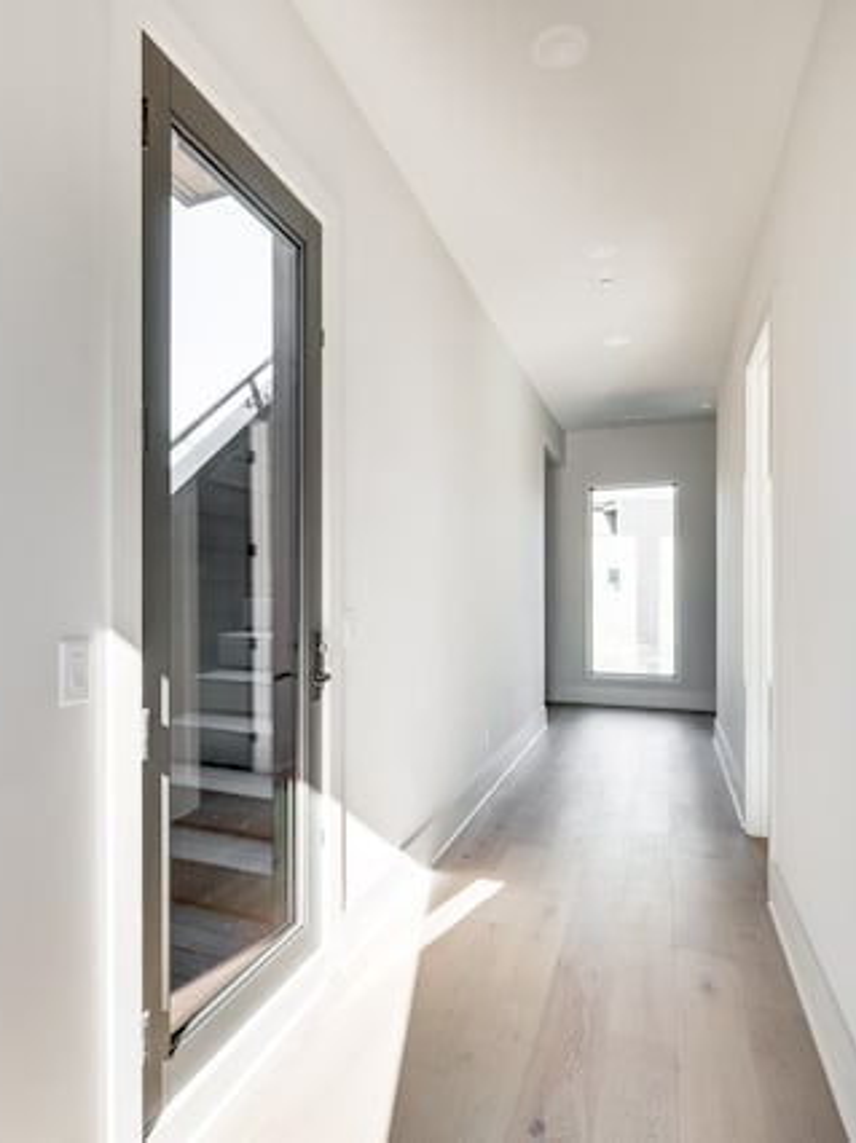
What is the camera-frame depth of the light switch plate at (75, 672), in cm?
132.2
